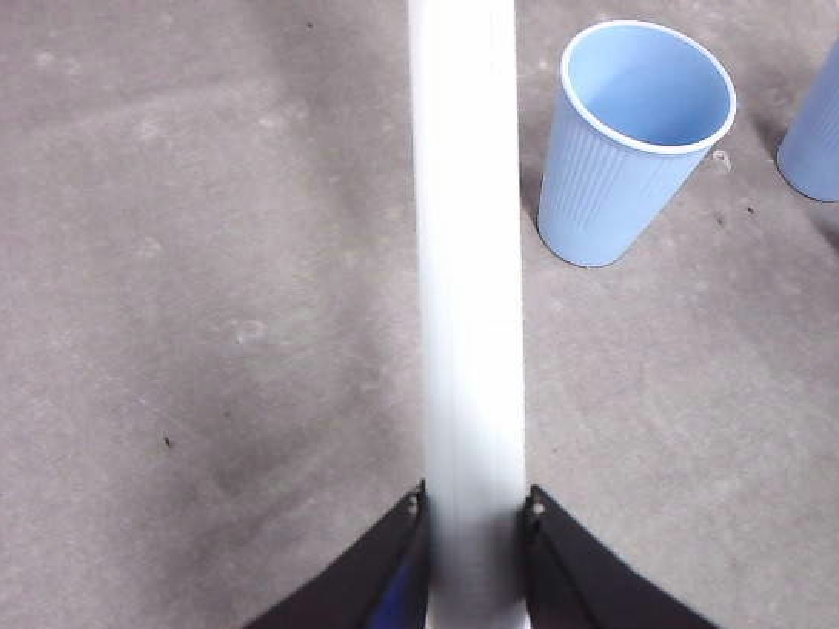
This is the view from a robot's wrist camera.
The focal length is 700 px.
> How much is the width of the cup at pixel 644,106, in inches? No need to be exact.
3
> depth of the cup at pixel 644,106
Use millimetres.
375
